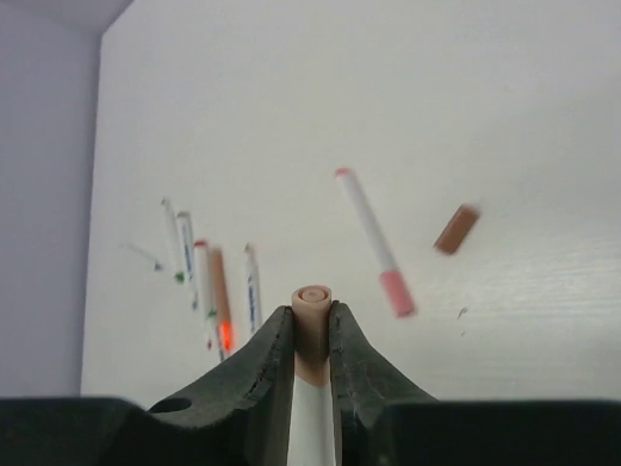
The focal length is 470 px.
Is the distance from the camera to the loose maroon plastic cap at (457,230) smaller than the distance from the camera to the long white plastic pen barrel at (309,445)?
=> Yes.
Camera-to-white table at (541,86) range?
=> Roughly 10.2 in.
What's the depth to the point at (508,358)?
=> The depth is 9.9 in.
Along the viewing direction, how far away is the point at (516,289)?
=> Approximately 10.0 in.
